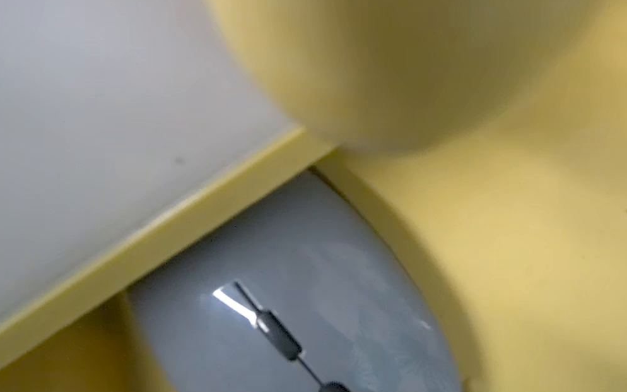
[request] From the camera's point of view, which is nearer: the spot at column 440, row 311 or the spot at column 371, row 339?
[reply] the spot at column 371, row 339
[request] Estimate depth: the spot at column 316, row 230. (in millimetres) Roughly is fine. Spell it out.
[reply] one hundred millimetres
[request] For this image, determine the depth of the spot at column 545, row 352. (in millimetres) Roughly is fine. Spell it out.
[reply] one hundred nine millimetres
[request] Could you estimate how far the spot at column 563, row 356 is from the camera? (in millimetres) Roughly is fine. Spell it out.
[reply] one hundred seven millimetres
[request] which of the spot at column 416, row 204 and the spot at column 220, row 295 does the camera see from farther away
[reply] the spot at column 416, row 204
